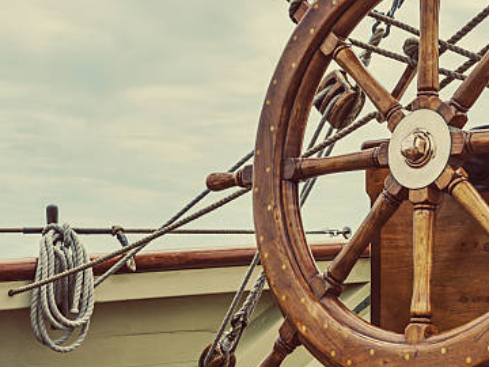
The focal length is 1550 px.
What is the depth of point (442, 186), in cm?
335.7
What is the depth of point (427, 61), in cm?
345.1
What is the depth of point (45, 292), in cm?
449.1
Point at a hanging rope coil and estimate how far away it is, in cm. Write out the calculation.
Pixel: (61, 292)
Endpoints: (61, 224), (61, 352)
Size in the image = 352 - 224 = 128 px
True size: about 37.6 cm
Depth = focal length * true size / size in the image = 1550 * 37.6 / 128 = 455.3 cm
